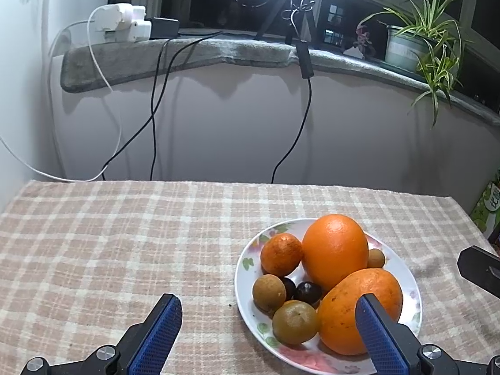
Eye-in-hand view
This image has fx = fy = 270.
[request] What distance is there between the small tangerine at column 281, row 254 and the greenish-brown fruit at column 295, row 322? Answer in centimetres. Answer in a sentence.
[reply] Taking depth into account, the small tangerine and the greenish-brown fruit are 6.5 cm apart.
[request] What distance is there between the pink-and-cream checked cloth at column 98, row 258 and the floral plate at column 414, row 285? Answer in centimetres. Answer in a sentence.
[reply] Taking depth into account, the pink-and-cream checked cloth and the floral plate are 33.0 cm apart.
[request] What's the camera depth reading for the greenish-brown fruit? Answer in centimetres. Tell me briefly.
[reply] The depth of the greenish-brown fruit is 17.9 cm.
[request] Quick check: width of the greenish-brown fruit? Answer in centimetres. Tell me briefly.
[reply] The estimated width of the greenish-brown fruit is 3.4 cm.
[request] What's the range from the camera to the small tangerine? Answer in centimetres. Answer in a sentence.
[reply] The camera sees the small tangerine at a depth of 22.7 cm.
